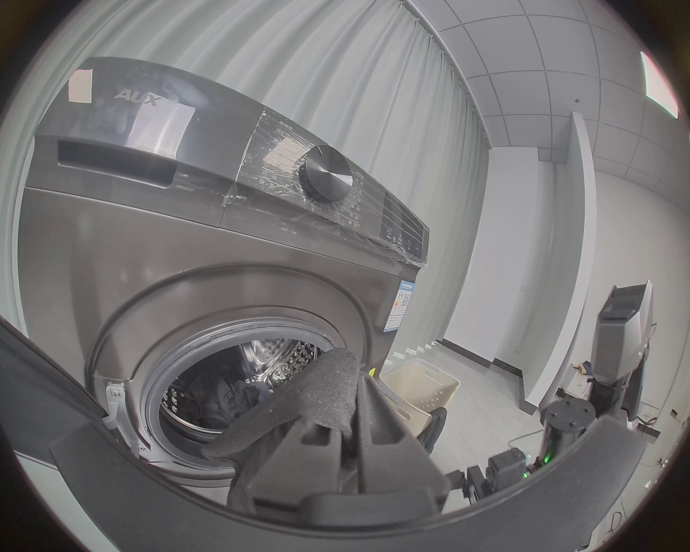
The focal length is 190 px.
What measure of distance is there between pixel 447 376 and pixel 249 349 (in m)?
0.846

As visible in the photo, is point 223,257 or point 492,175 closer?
point 223,257

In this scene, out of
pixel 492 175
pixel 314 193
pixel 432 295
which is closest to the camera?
pixel 314 193

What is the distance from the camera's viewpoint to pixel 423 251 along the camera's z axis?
1.210ft

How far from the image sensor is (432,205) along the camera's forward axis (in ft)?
4.100

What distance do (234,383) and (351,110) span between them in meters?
1.128

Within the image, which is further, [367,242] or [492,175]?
[492,175]

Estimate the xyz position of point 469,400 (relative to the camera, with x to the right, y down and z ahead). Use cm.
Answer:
(94.0, 95.7, 107.6)

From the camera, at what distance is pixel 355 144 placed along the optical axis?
0.790 meters

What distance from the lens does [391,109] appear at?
0.820 m

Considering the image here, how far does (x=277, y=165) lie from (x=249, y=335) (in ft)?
0.572

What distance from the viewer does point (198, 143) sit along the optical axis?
99 millimetres

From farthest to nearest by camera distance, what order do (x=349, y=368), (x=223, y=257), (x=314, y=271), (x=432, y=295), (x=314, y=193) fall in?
(x=432, y=295) → (x=314, y=271) → (x=314, y=193) → (x=223, y=257) → (x=349, y=368)

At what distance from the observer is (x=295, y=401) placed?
0.064m

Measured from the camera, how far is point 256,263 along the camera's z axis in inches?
6.62

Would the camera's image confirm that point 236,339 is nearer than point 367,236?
Yes

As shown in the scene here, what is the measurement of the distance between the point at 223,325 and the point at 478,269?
2.600 m

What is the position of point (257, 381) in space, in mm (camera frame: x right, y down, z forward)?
(-283, 342, 512)

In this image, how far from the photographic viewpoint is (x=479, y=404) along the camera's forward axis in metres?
1.032

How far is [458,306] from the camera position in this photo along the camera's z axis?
2.168 m

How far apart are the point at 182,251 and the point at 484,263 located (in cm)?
265.5

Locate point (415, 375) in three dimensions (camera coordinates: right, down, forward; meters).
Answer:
(0.358, 0.512, 0.841)

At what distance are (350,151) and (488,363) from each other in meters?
2.591
